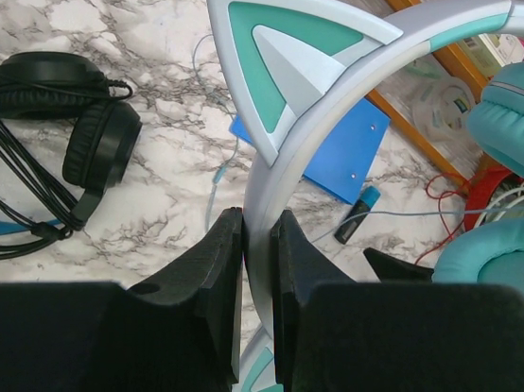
Does nudging the black headphones at pixel x=35, y=85 toward the right edge of the picture mean closing in on the cat ear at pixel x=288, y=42 sideways?
Yes
Would the cat ear have to move rightward in the image to sit directly above or below the black headphones at pixel x=35, y=85?
No
With only the camera's flash as light, would the cat ear receive less flash light than the black headphones at pixel x=35, y=85?
No
If the black headphones at pixel x=35, y=85 gets picked up only if it is not farther from the camera than the teal headphones at pixel x=303, y=54, does the black headphones at pixel x=35, y=85 get picked up?
No
